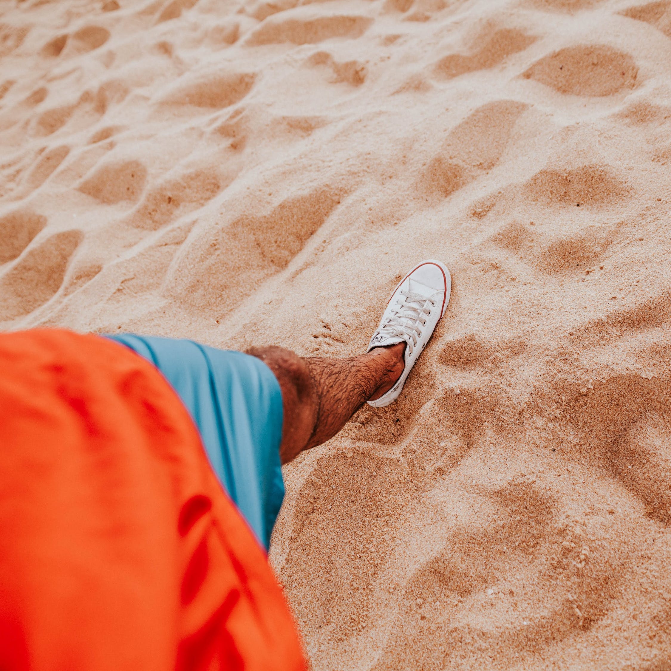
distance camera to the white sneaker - 88.6 cm
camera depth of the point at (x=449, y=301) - 91.0 cm
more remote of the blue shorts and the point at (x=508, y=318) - the point at (x=508, y=318)
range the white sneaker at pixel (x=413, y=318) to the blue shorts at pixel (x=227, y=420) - 38.0 cm
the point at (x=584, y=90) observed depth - 102.6 cm
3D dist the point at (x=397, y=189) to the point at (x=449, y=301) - 27.0 cm
